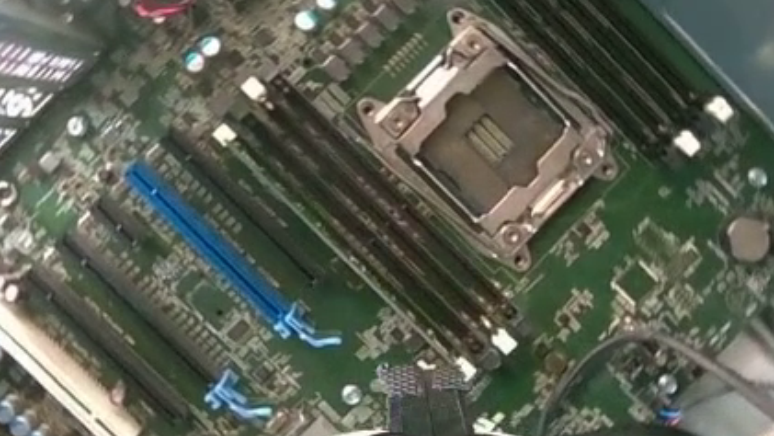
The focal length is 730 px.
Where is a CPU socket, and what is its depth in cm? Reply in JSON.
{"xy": [484, 133], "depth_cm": 32.1}
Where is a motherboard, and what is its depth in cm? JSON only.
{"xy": [410, 140], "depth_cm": 31.2}
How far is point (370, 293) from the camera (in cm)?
31.9
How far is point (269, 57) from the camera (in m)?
0.316
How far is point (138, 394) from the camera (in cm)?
30.4
